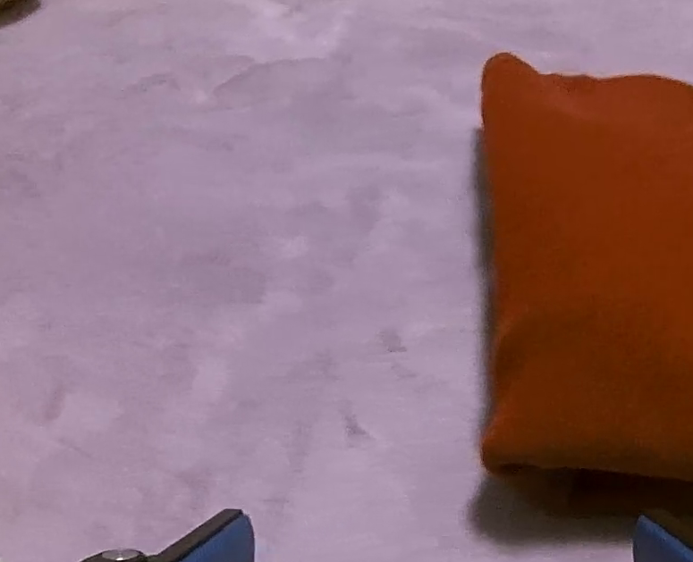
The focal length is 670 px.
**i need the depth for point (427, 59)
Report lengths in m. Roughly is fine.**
0.42 meters

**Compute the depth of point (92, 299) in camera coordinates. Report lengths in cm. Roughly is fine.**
30 centimeters

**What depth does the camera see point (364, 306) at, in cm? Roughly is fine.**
26 centimeters

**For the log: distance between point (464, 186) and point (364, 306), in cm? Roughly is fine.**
9 centimeters

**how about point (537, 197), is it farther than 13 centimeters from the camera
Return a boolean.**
True

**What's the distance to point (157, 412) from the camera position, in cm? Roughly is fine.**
24 centimeters

